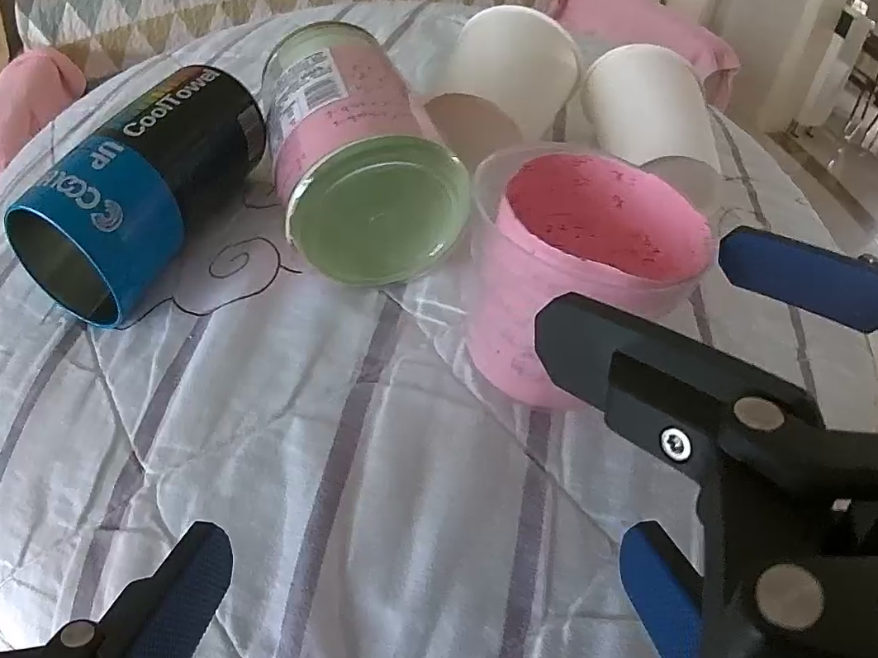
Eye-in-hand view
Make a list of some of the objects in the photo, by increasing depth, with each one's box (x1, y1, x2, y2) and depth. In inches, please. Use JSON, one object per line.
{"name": "blue black cylindrical container", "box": [4, 65, 265, 327], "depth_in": 5.4}
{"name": "pink plastic cup", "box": [467, 144, 716, 409], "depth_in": 5.7}
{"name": "pink green can", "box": [263, 21, 471, 286], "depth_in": 6.0}
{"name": "white paper cup", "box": [581, 44, 721, 173], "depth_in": 7.7}
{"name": "white paper cup", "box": [434, 5, 581, 141], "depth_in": 8.0}

